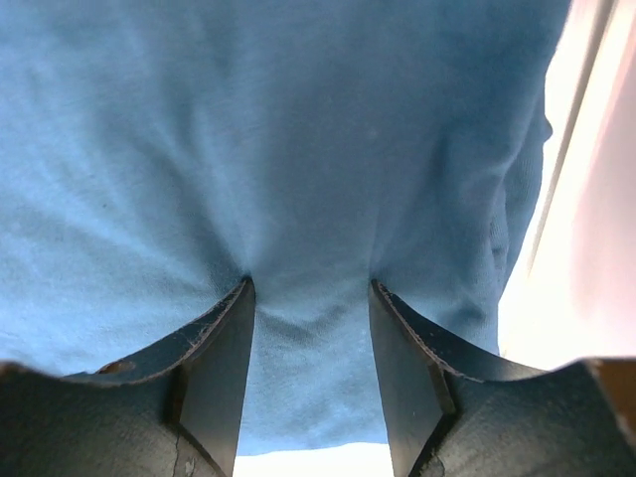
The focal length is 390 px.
Now find how far the blue cloth at pixel (298, 129) is from the spot at (592, 52). Answer in meters.
The actual distance between the spot at (592, 52) and the blue cloth at pixel (298, 129) is close to 0.113 m.
At what distance from the camera does the blue cloth at pixel (298, 129) appear? Answer in meters.
The estimated depth of the blue cloth at pixel (298, 129) from the camera is 0.131 m.
how far behind the spot at (265, 194), depth-wise, is the spot at (572, 254)? Answer in meters.
From the camera, the spot at (572, 254) is more distant than the spot at (265, 194) by 0.049 m.
